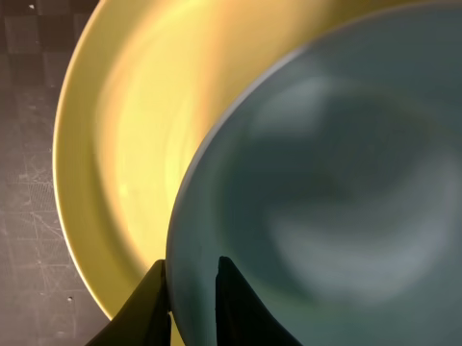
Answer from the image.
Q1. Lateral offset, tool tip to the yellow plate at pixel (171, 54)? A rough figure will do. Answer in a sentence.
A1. Relative to the jaws, the side-to-side position of the yellow plate is 5 mm to the left.

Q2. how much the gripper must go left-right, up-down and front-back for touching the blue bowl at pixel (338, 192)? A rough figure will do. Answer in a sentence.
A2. Relative to the gripper's fingertips, the blue bowl is positioned 55 mm to the right, 17 mm up and 28 mm forward.

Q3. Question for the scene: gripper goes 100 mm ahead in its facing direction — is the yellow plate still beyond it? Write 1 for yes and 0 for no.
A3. 0

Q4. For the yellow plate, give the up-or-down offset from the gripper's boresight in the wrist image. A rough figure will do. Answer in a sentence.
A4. Viewed through the wrist-mounted camera, the yellow plate is displaced vertically from the gripper's boresight by 63 mm up.

